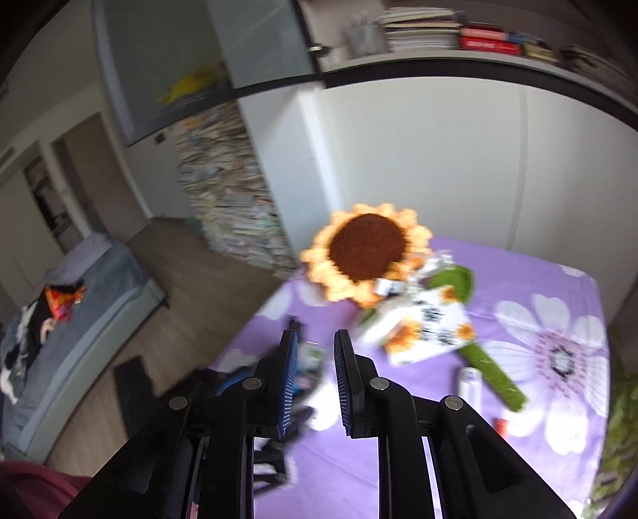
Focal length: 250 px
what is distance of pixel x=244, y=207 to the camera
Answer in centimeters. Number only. 112.7
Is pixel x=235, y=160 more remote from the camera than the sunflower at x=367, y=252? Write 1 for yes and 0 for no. 1
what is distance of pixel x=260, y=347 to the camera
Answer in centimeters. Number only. 34.7
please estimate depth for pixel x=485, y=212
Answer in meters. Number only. 0.509
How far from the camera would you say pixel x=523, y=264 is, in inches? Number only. 12.5
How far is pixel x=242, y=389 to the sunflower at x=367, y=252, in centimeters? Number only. 29.6
